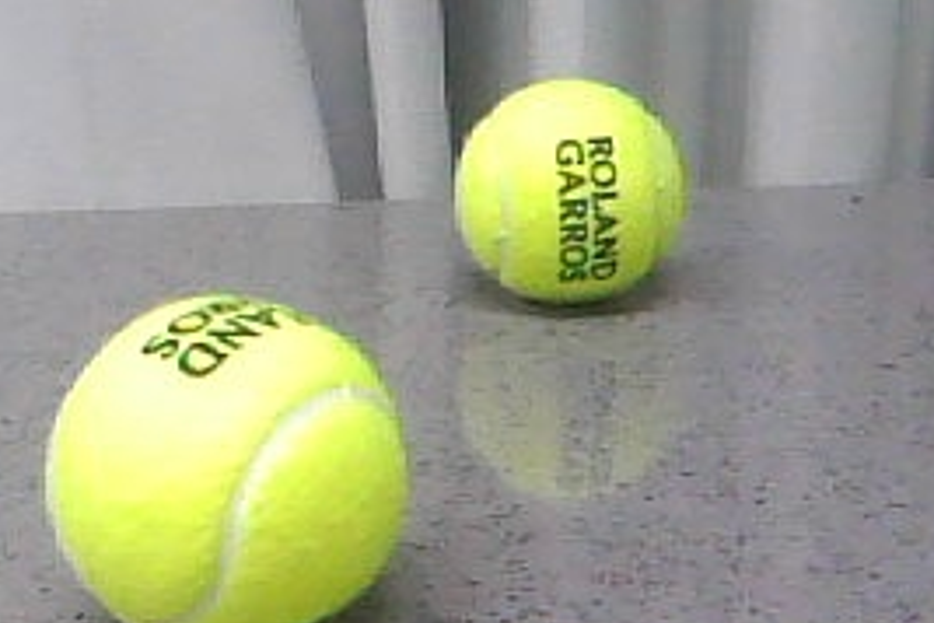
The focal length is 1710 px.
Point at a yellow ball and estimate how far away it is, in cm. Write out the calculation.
Pixel: (571, 173)
Endpoints: (456, 190), (683, 190)
Apparent size = 683 - 456 = 227 px
Physical size ≈ 6.7 cm
Distance = focal length * physical size / apparent size = 1710 * 6.7 / 227 = 50.5 cm
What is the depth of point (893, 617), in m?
0.339
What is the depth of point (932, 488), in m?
0.393
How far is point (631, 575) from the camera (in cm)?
36.0
